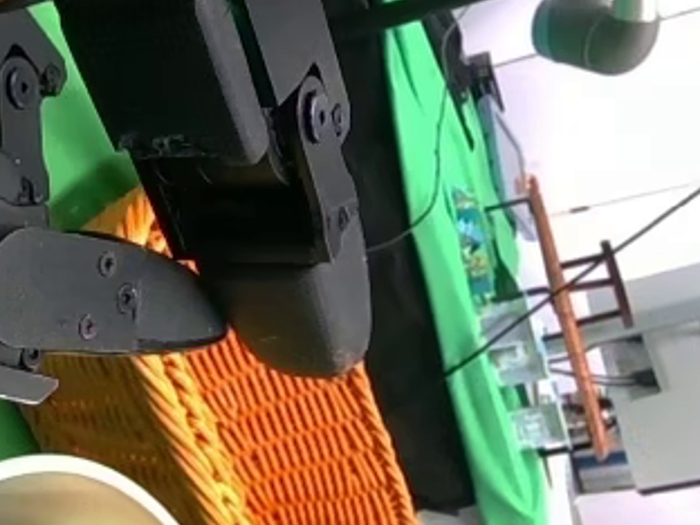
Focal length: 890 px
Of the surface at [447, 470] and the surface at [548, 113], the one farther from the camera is the surface at [548, 113].
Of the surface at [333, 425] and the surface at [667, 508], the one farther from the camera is the surface at [667, 508].
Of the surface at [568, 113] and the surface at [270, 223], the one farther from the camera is the surface at [568, 113].
